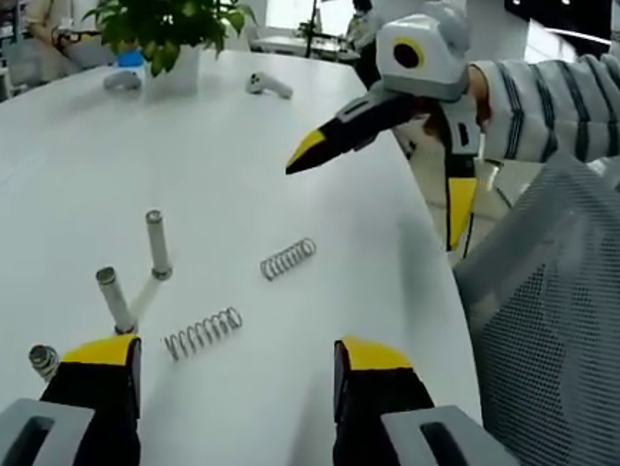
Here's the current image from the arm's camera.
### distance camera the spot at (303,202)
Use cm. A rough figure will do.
I'd estimate 34 centimetres.

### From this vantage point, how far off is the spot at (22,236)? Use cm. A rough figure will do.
20 centimetres, roughly.

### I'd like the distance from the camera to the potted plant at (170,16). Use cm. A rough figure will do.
Depth: 47 centimetres.

